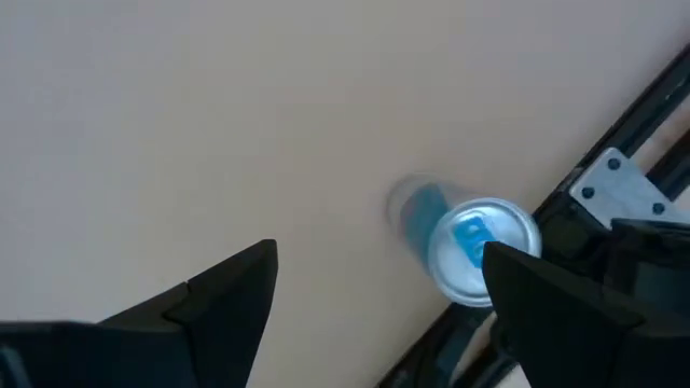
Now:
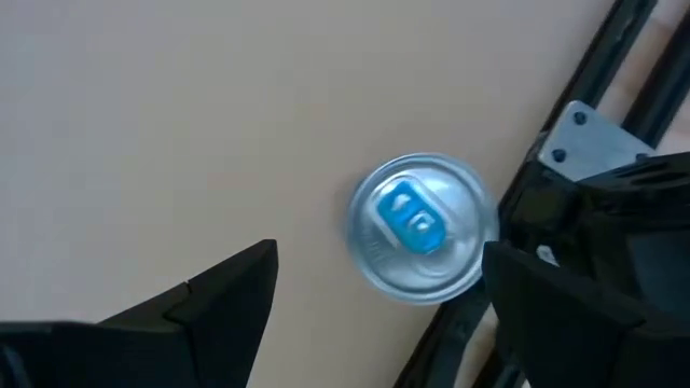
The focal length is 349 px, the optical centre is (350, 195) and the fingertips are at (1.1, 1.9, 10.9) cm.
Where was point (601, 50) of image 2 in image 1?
[648, 104]
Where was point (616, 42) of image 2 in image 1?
[663, 100]
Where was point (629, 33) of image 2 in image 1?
[677, 95]
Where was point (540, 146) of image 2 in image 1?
[573, 181]
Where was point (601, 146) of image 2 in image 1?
[626, 191]
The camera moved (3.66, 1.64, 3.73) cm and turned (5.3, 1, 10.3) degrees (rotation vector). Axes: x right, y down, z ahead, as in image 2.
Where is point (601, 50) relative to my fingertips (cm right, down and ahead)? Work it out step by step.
Match in image 1: (648, 104)
Lens distortion: small
Corrected for the turn = (648, 104) rotated by (-5.3, -1, -10.3) degrees = (613, 90)
Disparity in y = 90 - 50 = 40 px
Pixels from centre = 90 - 195 = -105 px
Depth = (focal length * move down - pixels from centre * move ahead) / disparity = (349 * 1.64 - (-105) * 3.73) / 40 = (572.36 - (-391.65)) / 40 = 964.01 / 40 = 24.1 cm
Right of the camera ≈ 17.6 cm
Down from the camera ≈ -10.2 cm
Offset = (right, down, depth) - fingertips = (17.6, -10.2, 24.1) - (1.1, 1.9, 10.9) = (16.5, -12.1, 13.2) cm
Is that point where the fingertips would close? no
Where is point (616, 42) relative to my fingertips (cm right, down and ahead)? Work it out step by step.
Match in image 1: (663, 100)
Lens distortion: small
Corrected for the turn = (663, 100) rotated by (-5.3, -1, -10.3) degrees = (626, 84)
Disparity in y = 84 - 42 = 42 px
Pixels from centre = 84 - 195 = -111 px
Depth = (focal length * move down - pixels from centre * move ahead) / disparity = (349 * 1.64 - (-111) * 3.73) / 42 = (572.36 - (-414.03)) / 42 = 986.39 / 42 = 23.5 cm
Right of the camera ≈ 18.2 cm
Down from the camera ≈ -10.5 cm
Offset = (right, down, depth) - fingertips = (18.2, -10.5, 23.5) - (1.1, 1.9, 10.9) = (17.1, -12.4, 12.6) cm
Is that point where the fingertips would close? no
